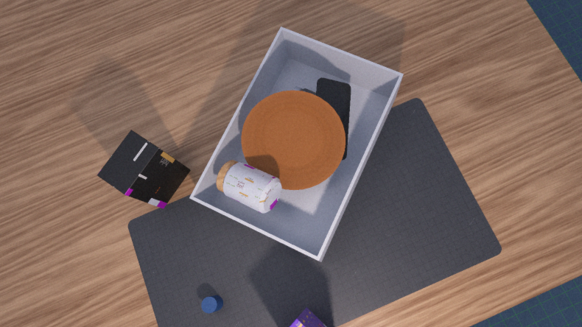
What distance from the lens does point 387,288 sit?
0.831 m

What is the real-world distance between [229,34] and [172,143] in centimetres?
28.5

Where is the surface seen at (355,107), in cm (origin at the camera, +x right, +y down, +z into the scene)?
(13.9, -12.2, 92.4)

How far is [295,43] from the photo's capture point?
88.7cm

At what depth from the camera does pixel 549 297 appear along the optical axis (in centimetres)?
137.2

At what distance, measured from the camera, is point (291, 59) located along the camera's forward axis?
0.967 m

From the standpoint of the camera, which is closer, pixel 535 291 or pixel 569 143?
pixel 535 291

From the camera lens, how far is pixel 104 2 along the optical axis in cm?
106.0

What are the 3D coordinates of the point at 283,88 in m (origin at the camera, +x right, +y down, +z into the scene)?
(-0.017, -0.165, 0.952)

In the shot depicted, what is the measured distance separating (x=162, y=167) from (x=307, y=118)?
286 millimetres

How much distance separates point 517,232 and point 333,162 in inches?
15.32

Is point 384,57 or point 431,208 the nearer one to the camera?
point 431,208

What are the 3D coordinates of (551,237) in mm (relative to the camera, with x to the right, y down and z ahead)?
(504, 143, 822)

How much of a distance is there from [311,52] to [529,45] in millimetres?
477

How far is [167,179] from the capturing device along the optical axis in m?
0.859

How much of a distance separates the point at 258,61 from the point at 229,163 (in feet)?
1.000

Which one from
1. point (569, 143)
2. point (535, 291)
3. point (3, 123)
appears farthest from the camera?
point (3, 123)

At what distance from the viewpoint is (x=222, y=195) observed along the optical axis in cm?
90.7

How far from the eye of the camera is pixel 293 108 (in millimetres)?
784

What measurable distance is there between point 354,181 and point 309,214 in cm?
15.3

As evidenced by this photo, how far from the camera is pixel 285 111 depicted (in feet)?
2.586

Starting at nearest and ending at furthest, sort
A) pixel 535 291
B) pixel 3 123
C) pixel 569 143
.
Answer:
pixel 535 291 < pixel 569 143 < pixel 3 123
